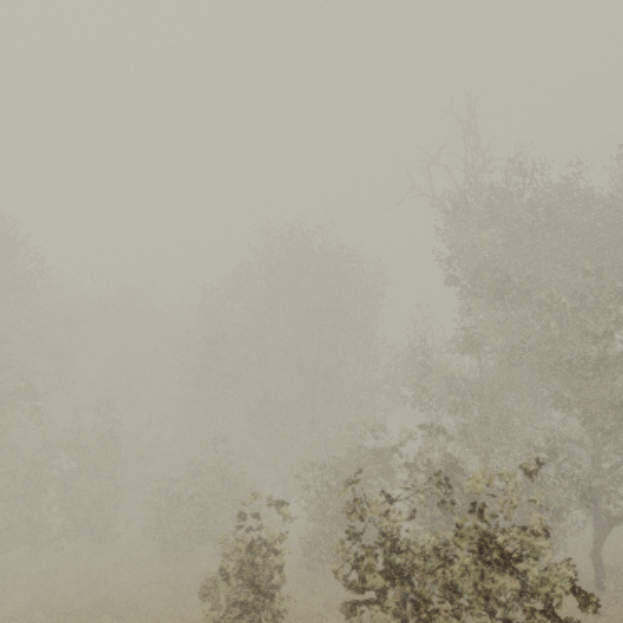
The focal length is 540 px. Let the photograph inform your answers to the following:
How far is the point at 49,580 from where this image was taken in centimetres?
1972

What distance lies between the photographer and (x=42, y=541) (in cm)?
2287

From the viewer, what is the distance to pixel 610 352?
12.9m

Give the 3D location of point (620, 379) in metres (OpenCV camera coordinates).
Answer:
(7.89, 1.72, 12.87)

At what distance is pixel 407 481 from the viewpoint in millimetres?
14698

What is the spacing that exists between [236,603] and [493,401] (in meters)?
12.3

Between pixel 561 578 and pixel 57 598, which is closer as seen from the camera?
pixel 561 578

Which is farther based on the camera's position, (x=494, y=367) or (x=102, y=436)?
(x=102, y=436)

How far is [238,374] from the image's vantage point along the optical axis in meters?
28.8

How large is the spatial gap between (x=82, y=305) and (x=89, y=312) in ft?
2.35

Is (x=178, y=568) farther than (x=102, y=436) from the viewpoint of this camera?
No

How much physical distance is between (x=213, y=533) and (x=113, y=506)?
16.3 feet

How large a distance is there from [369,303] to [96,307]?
19.9m

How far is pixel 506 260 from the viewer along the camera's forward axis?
16.6 metres

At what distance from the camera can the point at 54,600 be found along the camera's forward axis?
1602 cm

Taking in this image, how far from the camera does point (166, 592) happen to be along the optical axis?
1692cm

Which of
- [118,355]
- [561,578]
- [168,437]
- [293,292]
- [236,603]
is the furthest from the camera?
[118,355]

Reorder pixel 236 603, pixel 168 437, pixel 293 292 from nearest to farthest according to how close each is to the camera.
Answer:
pixel 236 603 → pixel 293 292 → pixel 168 437

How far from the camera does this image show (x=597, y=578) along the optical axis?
1637 cm

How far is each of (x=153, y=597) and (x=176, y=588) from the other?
198 centimetres

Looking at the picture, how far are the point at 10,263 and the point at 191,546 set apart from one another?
15245 millimetres
